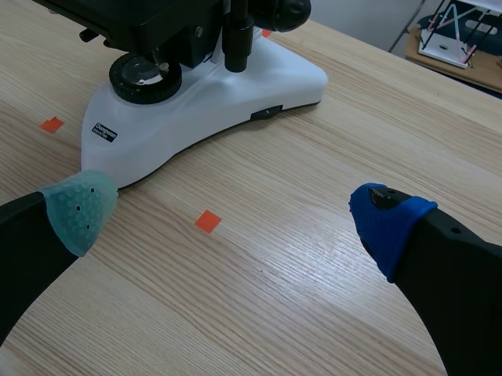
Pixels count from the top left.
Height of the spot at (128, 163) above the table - 4.1 cm.
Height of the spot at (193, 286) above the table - 0.0 cm.
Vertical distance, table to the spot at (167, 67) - 8.8 cm.
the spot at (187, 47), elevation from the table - 11.1 cm.
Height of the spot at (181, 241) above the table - 0.0 cm.
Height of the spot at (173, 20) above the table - 17.1 cm.
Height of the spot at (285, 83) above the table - 4.9 cm.
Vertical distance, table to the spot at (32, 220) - 20.4 cm.
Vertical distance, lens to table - 28.5 cm.
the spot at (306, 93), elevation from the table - 3.1 cm.
